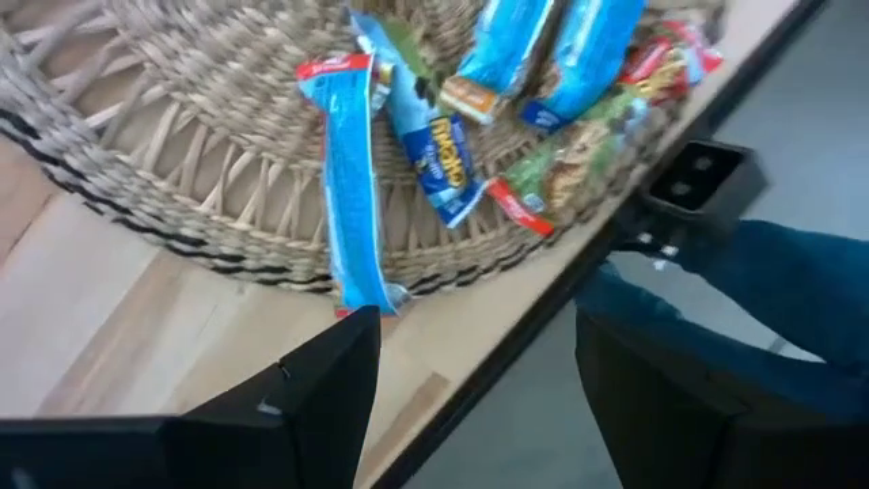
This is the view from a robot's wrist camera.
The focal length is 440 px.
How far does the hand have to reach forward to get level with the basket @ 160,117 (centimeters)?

Approx. 9.6 cm.

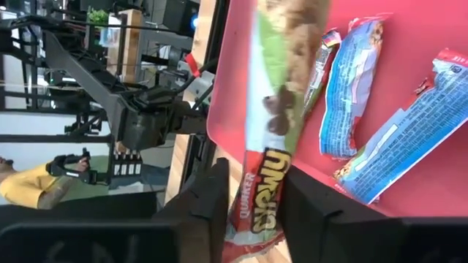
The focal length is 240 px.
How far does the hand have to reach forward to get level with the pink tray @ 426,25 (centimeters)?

Approx. 8.8 cm.

